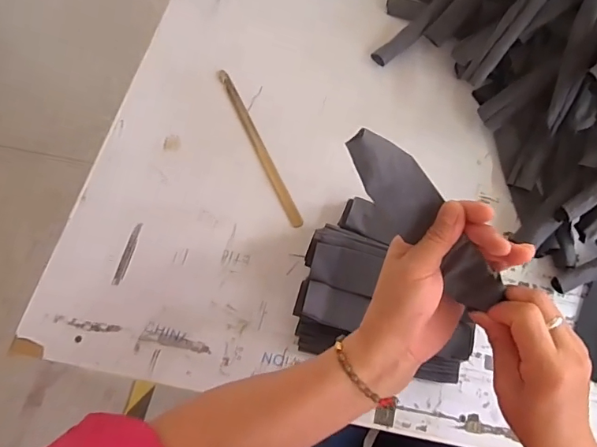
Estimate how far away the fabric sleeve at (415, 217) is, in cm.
35.1
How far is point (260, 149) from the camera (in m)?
0.650
